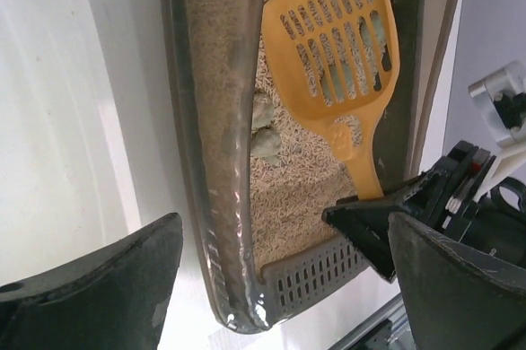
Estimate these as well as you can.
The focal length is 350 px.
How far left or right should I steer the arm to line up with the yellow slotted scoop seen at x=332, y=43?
I'd say 3.5 cm to the right.

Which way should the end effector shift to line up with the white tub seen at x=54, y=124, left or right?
From what I can see, left.

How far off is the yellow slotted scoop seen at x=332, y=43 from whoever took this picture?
Roughly 26.1 cm.

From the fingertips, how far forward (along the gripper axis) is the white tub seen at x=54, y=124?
It's 8.6 cm.

